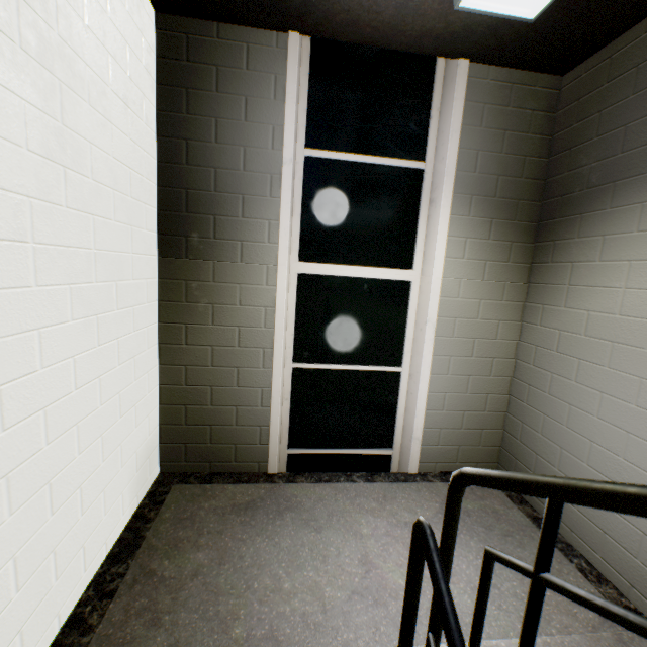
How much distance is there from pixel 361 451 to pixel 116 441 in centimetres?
199

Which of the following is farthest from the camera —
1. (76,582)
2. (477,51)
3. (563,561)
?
(477,51)

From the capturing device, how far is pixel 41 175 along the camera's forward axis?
1259 mm

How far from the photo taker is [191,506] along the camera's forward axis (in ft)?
7.61

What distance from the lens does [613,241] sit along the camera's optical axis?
2051 millimetres

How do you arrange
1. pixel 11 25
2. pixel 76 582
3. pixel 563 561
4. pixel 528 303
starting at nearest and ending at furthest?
1. pixel 11 25
2. pixel 76 582
3. pixel 563 561
4. pixel 528 303

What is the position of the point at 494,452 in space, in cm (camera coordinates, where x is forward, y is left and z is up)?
(300, -159, -119)

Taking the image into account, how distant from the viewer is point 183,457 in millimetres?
2682

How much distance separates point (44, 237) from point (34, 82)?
1.83ft

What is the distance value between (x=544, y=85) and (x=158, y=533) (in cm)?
425

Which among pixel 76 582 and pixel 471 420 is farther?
pixel 471 420

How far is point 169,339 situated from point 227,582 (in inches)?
64.6

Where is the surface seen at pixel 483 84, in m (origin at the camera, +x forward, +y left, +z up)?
(2.46, -1.22, 1.82)

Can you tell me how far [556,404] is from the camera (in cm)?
241

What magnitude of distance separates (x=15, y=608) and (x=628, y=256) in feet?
11.3

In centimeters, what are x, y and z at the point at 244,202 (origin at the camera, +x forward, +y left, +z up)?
(241, 59, 90)

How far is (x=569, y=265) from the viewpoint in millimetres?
2357

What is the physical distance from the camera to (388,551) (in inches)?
81.3

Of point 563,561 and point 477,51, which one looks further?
point 477,51

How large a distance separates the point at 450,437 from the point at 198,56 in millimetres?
3566

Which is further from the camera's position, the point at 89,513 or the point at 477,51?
the point at 477,51

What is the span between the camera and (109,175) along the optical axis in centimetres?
172

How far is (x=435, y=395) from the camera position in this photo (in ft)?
9.31
